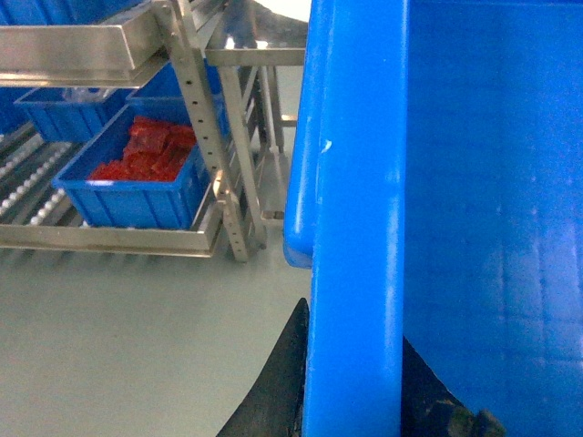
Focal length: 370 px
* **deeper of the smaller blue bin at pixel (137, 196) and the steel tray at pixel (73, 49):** smaller blue bin
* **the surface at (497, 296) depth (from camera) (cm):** 21.9
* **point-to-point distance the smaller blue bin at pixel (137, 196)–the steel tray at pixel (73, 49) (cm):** 40.0
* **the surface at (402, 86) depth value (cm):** 7.1
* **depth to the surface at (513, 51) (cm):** 24.9
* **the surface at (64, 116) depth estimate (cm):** 136.4
